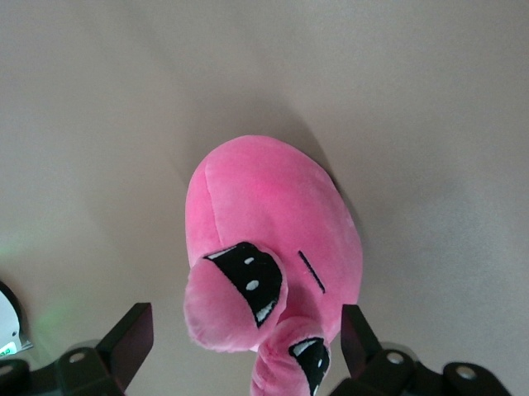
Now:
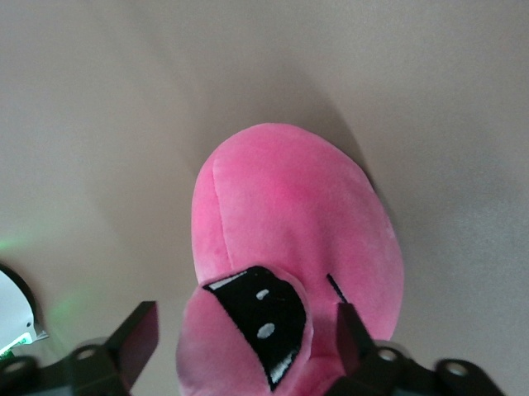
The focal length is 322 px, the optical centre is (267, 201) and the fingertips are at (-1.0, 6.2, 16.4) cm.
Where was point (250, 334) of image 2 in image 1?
[241, 287]
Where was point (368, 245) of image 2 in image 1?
[330, 229]
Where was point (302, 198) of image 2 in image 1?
[277, 192]
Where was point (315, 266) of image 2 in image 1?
[289, 244]
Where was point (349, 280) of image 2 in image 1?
[315, 255]
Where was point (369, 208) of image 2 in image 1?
[331, 201]
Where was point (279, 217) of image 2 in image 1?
[260, 207]
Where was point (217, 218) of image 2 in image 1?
[210, 210]
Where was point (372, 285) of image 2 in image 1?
[334, 260]
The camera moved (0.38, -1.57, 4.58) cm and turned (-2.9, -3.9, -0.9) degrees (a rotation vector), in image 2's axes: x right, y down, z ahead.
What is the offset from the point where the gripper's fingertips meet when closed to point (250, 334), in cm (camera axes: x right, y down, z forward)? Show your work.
In image 1: (241, 287)
Lens distortion: small
Corrected for the turn = (241, 287) rotated by (2.9, 3.9, 0.9) degrees = (262, 269)
Disparity in y = 269 − 334 = -65 px
Pixels from centre = 269 − 201 = 68 px
Depth = (focal length × move down − pixels from centre × move ahead) ÷ disparity = (322 × (-1.57) − 68 × 4.58) ÷ (-65) = (-505.54 − 311.44) ÷ (-65) = -816.98 ÷ (-65) = 12.6 cm
Right of the camera = (x − centre x) × depth ÷ focal length = (250 − 267) × 12.6 ÷ 322 = -0.7 cm
Down from the camera = (y − centre y) × depth ÷ focal length = (334 − 201) × 12.6 ÷ 322 = 5.2 cm
From the fingertips = (right, down, depth) − fingertips = (-0.7, 5.2, 12.6) − (-1.0, 6.2, 16.4) = (0.3, -1.0, -3.8) cm
Is that point where the fingertips would close? maybe
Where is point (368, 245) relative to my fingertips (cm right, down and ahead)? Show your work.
In image 1: (330, 229)
Lens distortion: small
Corrected for the turn = (330, 229) rotated by (2.9, 3.9, 0.9) degrees = (353, 214)
Disparity in y = 214 − 245 = -31 px
Pixels from centre = 214 − 201 = 13 px
Depth = (focal length × move down − pixels from centre × move ahead) ÷ disparity = (322 × (-1.57) − 13 × 4.58) ÷ (-31) = (-505.54 − 59.54) ÷ (-31) = -565.08 ÷ (-31) = 18.2 cm
Right of the camera = (x − centre x) × depth ÷ focal length = (368 − 267) × 18.2 ÷ 322 = 5.7 cm
Down from the camera = (y − centre y) × depth ÷ focal length = (245 − 201) × 18.2 ÷ 322 = 2.5 cm
From the fingertips = (right, down, depth) − fingertips = (5.7, 2.5, 18.2) − (-1.0, 6.2, 16.4) = (6.7, -3.7, 1.8) cm
Is that point where the fingertips would close? no
